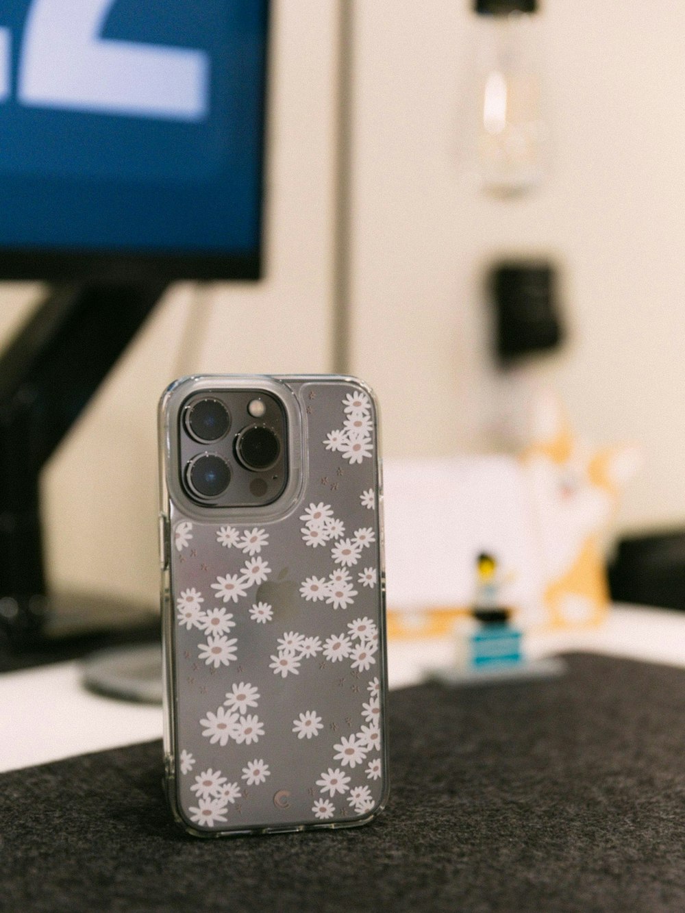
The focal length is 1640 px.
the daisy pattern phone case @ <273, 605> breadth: 8.3 centimeters
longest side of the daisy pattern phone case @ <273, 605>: 17.0 centimeters
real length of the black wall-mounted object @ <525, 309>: 6.3 centimeters
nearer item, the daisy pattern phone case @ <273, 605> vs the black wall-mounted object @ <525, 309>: the daisy pattern phone case
